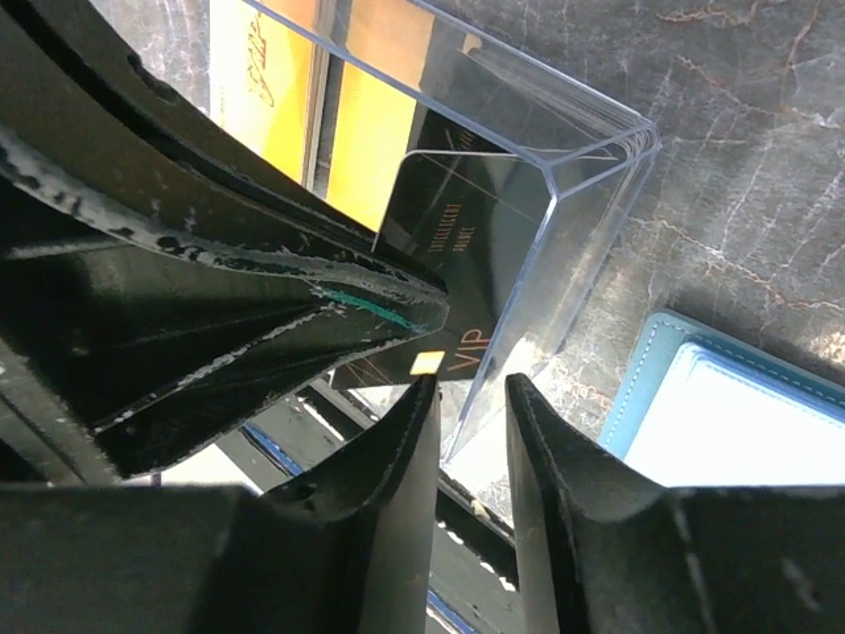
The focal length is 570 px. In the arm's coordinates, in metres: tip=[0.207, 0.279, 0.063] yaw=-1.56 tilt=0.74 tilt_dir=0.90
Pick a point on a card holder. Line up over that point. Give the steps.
Card holder: at (766, 423)
Where the gripper would land: (569, 312)
Error right in the image ≈ 0.065 m
Error up in the image ≈ -0.011 m
Image right, in the arm's axes = (cos(yaw), sin(yaw)) = (cos(-1.56), sin(-1.56)) = (0.011, -1.000)
Image up, in the arm's axes = (-sin(yaw), cos(yaw)) = (1.000, 0.011)
Move = error right × image right + error up × image up = 0.065 × (0.011, -1.000) + (-0.011) × (1.000, 0.011) = (-0.010, -0.065) m
New position = tip + move = (0.207, 0.279) + (-0.010, -0.065) = (0.197, 0.214) m
Distance to move = √((-0.010)² + (-0.065)²) = 0.066 m
Lined up to begin with (within 0.02 m)? 0.066 ≥ 0.02, so no
